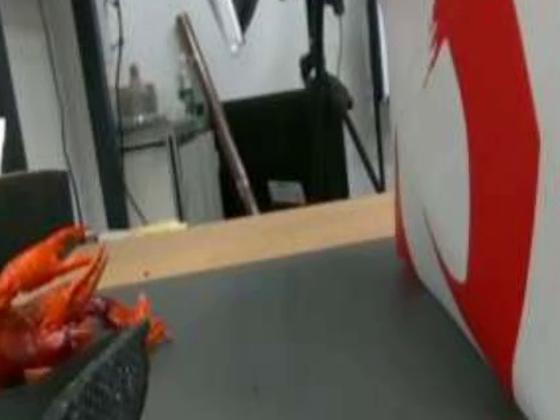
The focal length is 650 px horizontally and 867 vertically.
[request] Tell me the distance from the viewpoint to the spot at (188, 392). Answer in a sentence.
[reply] It's 0.33 meters away.
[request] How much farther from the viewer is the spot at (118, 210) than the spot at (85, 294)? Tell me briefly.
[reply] 1.10 meters farther.
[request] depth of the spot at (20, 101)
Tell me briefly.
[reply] Estimated at 1.10 meters.
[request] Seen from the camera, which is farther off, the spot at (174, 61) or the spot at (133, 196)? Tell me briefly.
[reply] The spot at (174, 61).
